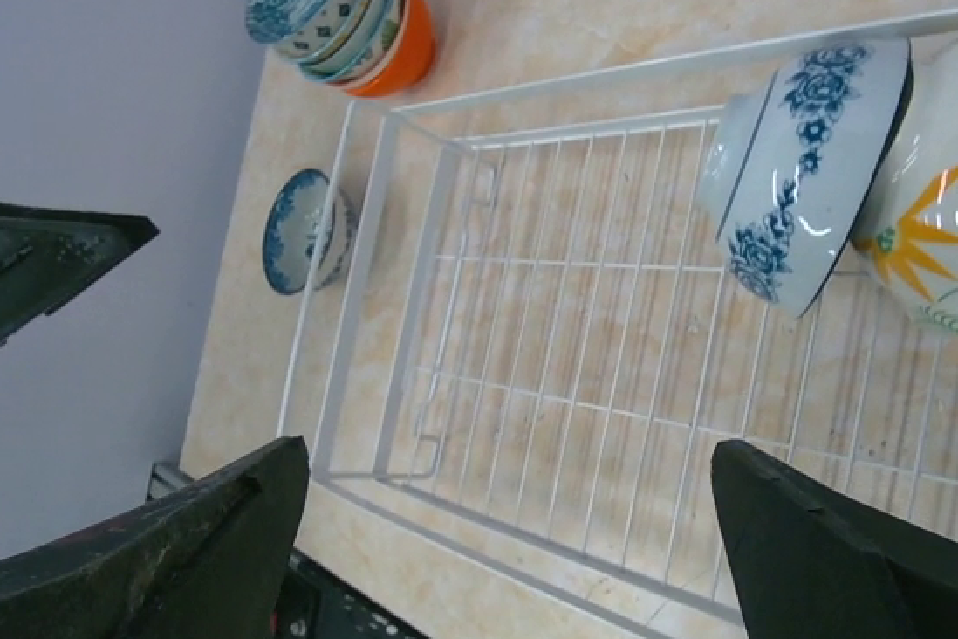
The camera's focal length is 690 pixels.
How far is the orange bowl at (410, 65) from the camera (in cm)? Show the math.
Physical span ≈ 9.1 cm
Opposite edges: (375, 96), (425, 0)
Span in pixels = sqrt((425 - 375)^2 + (96 - 0)^2) = 108 px
Depth = focal length * physical span / span in pixels = 690 * 9.1 / 108 = 58.1 cm
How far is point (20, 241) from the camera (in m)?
0.290
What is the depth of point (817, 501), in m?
0.102
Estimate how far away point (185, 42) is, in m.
0.833
